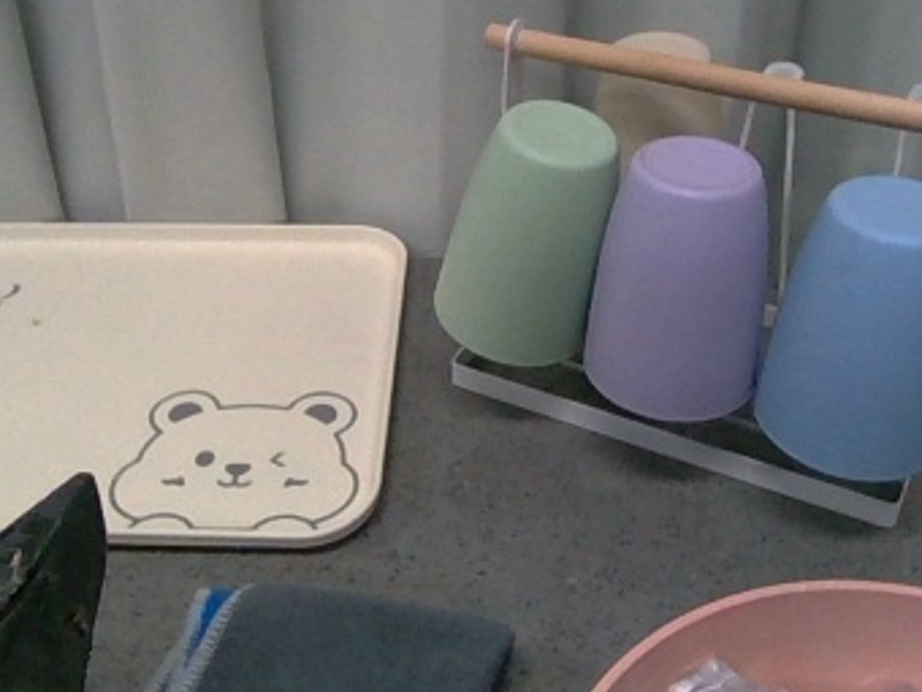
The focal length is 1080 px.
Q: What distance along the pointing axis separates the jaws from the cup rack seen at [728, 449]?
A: About 13 in, forward only.
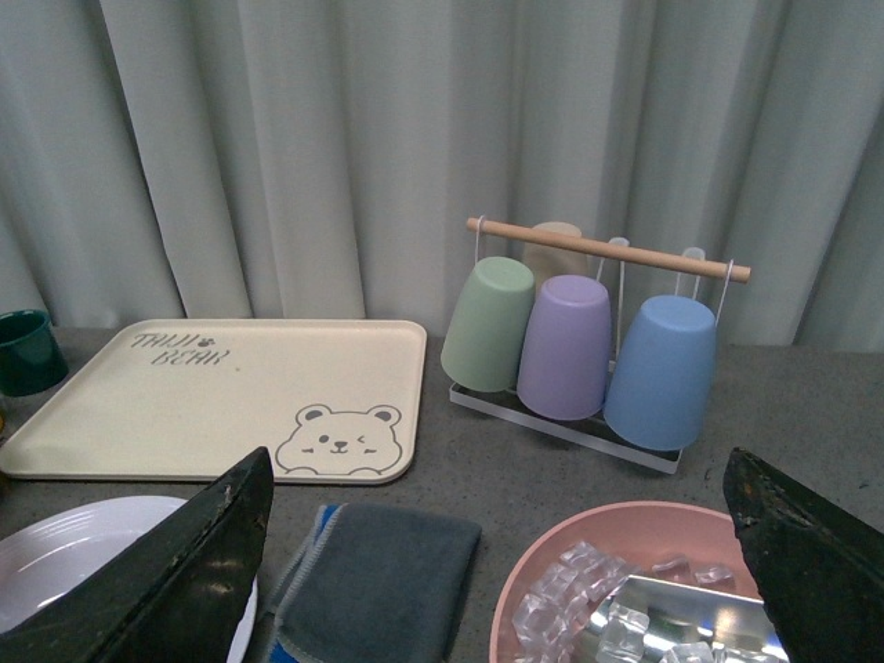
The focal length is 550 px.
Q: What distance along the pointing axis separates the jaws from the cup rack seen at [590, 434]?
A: About 13 in, forward only.
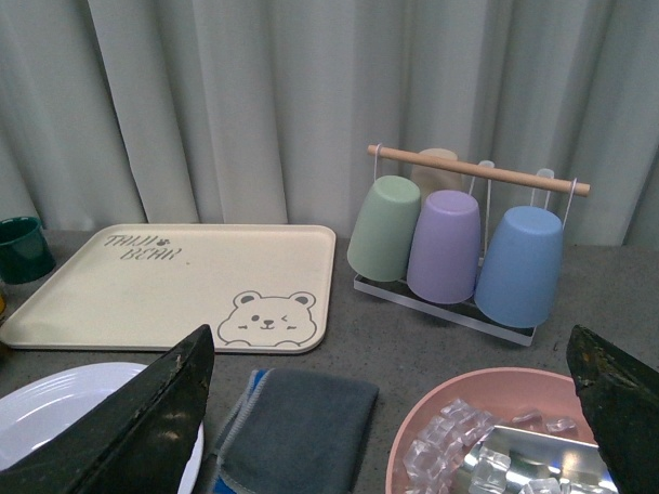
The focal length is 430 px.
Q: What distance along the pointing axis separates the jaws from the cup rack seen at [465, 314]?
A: About 13 in, forward only.
